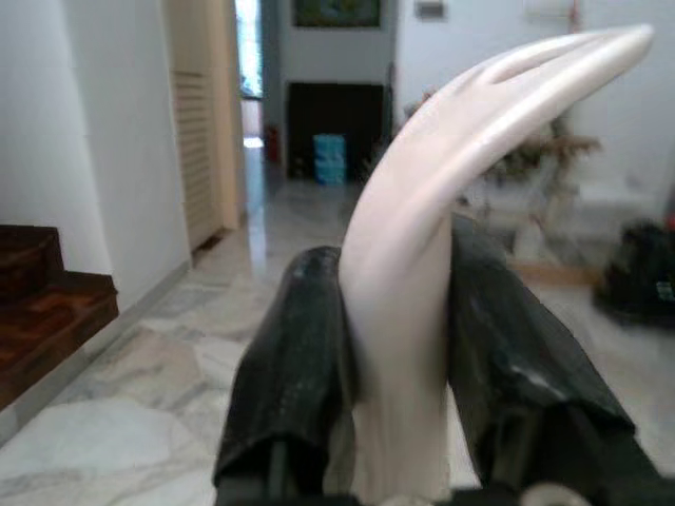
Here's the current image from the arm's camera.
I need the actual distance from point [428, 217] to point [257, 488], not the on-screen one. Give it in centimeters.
5.9 centimeters

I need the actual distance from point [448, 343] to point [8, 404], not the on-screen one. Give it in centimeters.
132.9 centimeters

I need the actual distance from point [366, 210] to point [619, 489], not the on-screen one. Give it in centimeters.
9.4 centimeters

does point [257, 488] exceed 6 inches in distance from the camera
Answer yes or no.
no

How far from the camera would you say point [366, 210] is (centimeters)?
7.1 centimeters

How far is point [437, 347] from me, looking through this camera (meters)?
0.073 meters

